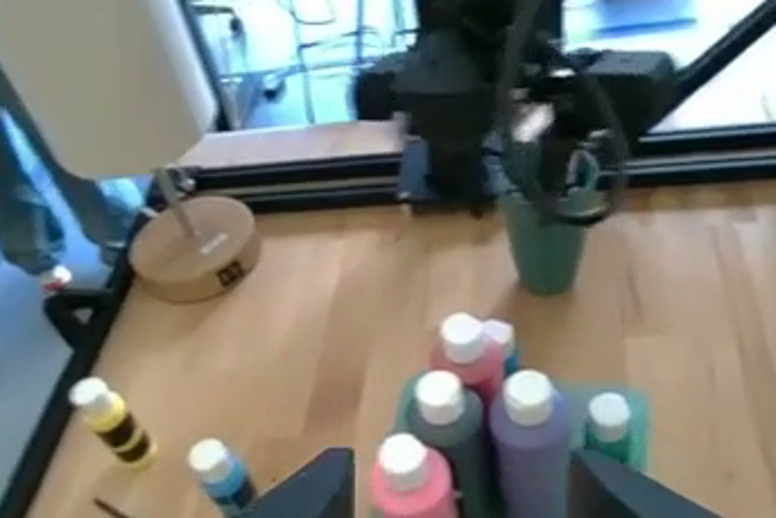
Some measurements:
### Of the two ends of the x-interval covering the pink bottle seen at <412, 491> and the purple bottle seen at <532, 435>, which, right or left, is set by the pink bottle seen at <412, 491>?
left

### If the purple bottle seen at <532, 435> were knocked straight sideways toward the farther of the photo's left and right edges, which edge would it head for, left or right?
left

